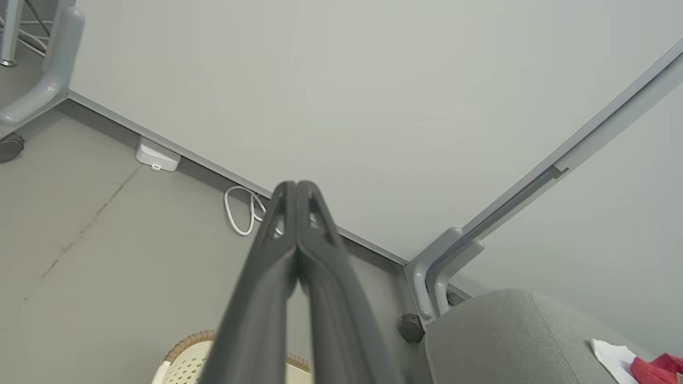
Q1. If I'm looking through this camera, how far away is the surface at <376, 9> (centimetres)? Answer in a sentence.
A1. The camera is separated from the surface at <376, 9> by 61.3 cm.

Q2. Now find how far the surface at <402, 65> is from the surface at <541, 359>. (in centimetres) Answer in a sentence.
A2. The real-world distance between the surface at <541, 359> and the surface at <402, 65> is approximately 53.5 cm.

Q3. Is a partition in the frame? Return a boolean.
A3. true

